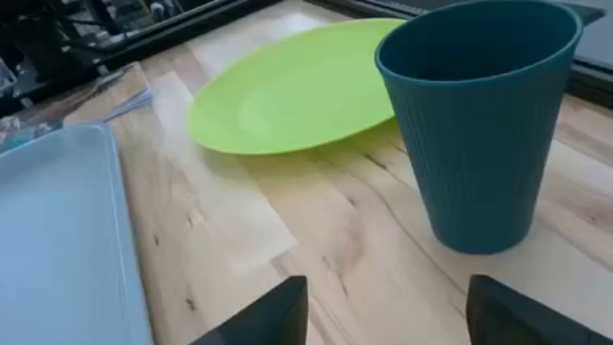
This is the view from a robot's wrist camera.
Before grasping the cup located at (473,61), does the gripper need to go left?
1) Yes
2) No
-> 2
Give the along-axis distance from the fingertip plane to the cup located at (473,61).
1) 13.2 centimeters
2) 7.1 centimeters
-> 1
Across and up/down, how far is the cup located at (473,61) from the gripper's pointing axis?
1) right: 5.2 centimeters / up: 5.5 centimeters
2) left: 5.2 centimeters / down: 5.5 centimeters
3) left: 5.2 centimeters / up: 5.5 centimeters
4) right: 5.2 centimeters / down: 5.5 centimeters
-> 1
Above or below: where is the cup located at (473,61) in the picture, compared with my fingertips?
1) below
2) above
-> 2
